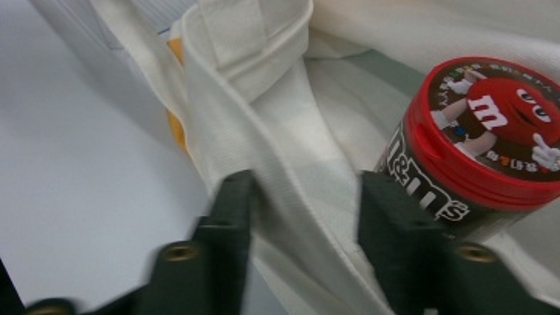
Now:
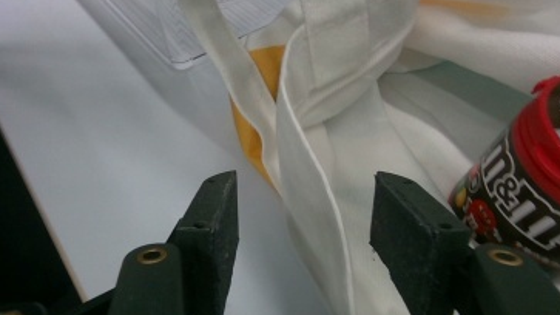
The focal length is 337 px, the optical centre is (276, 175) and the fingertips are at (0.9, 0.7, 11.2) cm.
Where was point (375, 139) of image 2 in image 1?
[300, 123]
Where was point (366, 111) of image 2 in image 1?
[293, 96]
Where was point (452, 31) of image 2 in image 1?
[365, 19]
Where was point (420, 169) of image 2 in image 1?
[339, 150]
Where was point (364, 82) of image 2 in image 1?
[275, 65]
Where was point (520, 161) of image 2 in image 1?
[408, 141]
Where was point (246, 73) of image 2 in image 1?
[165, 63]
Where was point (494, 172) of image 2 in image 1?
[393, 151]
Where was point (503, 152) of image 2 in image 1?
[399, 132]
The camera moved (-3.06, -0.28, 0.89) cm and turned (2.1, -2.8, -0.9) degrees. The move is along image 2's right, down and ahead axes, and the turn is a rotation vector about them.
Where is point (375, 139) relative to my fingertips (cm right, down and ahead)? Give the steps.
In image 1: (300, 123)
Lens distortion: small
Corrected for the turn = (300, 123) rotated by (-2.1, 2.8, 0.9) degrees = (317, 136)
Disparity in x = 317 - 375 = -58 px
Pixels from centre = 317 - 276 = 41 px
Depth = (focal length × move right - pixels from centre × move ahead) / disparity = (337 × (-3.06) - 41 × 0.89) / (-58) = (-1031.22 - 36.49) / (-58) = -1067.71 / (-58) = 18.4 cm
Right of the camera = (x - centre x) × depth / focal length = (375 - 276) × 18.4 / 337 = 5.4 cm
Down from the camera = (y - centre y) × depth / focal length = (139 - 175) × 18.4 / 337 = -2.0 cm
Offset = (right, down, depth) - fingertips = (5.4, -2.0, 18.4) - (0.9, 0.7, 11.2) = (4.5, -2.7, 7.2) cm
Would the fingertips close on that exact spot? no
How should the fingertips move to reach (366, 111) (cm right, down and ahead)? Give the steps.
In image 1: (293, 96)
Lens distortion: small
Corrected for the turn = (293, 96) rotated by (-2.1, 2.8, 0.9) degrees = (311, 109)
Disparity in x = 311 - 366 = -55 px
Pixels from centre = 311 - 276 = 35 px
Depth = (focal length × move right - pixels from centre × move ahead) / disparity = (337 × (-3.06) - 35 × 0.89) / (-55) = (-1031.22 - 31.15) / (-55) = -1062.37 / (-55) = 19.3 cm
Right of the camera = (x - centre x) × depth / focal length = (366 - 276) × 19.3 / 337 = 5.2 cm
Down from the camera = (y - centre y) × depth / focal length = (111 - 175) × 19.3 / 337 = -3.7 cm
Offset = (right, down, depth) - fingertips = (5.2, -3.7, 19.3) - (0.9, 0.7, 11.2) = (4.3, -4.4, 8.1) cm
Would the fingertips close on that exact spot? no
